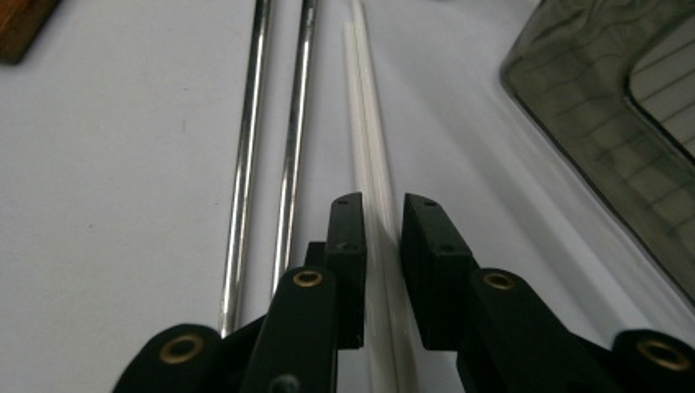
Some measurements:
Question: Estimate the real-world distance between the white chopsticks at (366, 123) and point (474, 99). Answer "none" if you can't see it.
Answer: Just about 1.6 inches.

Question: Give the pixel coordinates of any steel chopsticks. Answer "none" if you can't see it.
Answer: (292, 146)

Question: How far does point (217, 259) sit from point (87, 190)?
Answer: Looks like 1.9 inches.

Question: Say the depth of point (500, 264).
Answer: Somewhere near 4.4 inches.

